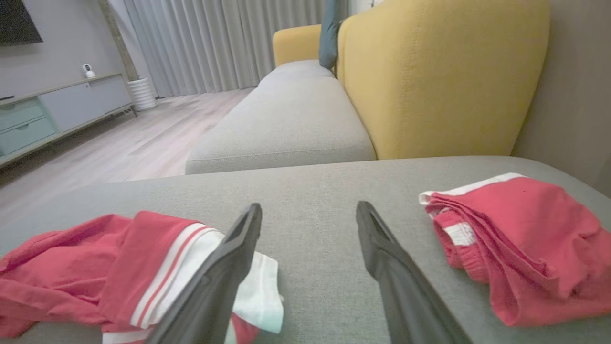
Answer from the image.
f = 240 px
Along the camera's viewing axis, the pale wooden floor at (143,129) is 2252 millimetres out.
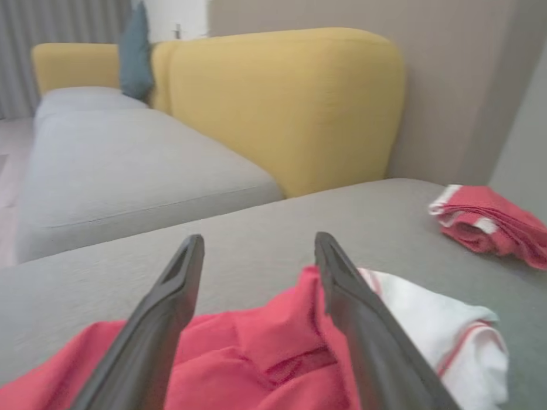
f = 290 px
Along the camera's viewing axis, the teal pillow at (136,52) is 1552 millimetres out.
